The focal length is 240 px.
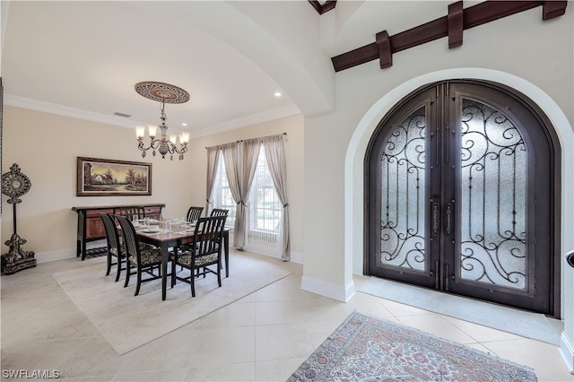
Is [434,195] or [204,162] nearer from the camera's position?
[434,195]

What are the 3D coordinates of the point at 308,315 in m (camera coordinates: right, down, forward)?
(0.23, 1.33, 2.61)

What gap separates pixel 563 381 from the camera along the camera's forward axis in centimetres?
175

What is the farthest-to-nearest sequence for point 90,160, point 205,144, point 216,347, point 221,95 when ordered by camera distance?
point 205,144 → point 90,160 → point 221,95 → point 216,347

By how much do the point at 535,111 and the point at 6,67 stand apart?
6321mm

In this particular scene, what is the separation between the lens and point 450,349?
2.06 m

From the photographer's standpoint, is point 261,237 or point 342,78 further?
point 261,237

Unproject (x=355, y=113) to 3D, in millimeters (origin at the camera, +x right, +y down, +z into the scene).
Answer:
(798, -902, 2842)

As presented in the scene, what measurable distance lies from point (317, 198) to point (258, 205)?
235 centimetres

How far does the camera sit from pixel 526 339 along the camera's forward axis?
2180mm

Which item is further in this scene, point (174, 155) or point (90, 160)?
point (174, 155)

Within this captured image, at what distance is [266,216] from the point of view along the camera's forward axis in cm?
513

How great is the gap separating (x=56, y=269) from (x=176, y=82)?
12.0 feet

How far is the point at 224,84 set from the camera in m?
3.66

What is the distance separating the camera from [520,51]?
6.68 feet

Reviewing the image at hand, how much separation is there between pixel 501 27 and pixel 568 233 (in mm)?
1979

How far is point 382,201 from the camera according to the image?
360cm

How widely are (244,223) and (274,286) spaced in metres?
2.18

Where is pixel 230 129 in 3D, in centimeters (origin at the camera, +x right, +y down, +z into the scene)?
(-133, -144, 572)

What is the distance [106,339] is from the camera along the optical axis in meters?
2.21

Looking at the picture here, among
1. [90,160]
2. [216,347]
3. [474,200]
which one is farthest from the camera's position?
[90,160]

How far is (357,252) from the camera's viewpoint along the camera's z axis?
3.81 metres

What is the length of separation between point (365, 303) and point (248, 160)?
3.54m
